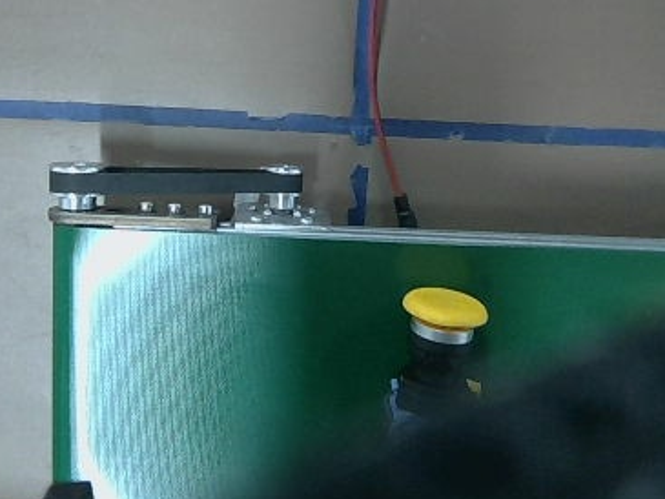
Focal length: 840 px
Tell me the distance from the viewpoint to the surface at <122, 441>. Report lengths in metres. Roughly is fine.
Approximately 0.42 metres
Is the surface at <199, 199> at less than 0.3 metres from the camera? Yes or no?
No
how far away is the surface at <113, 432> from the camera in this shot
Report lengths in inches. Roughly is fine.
Approximately 16 inches
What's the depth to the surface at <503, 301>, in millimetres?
Approximately 416 millimetres
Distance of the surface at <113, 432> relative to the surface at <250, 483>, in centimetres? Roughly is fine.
Approximately 7 centimetres
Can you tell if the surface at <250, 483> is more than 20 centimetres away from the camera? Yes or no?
Yes
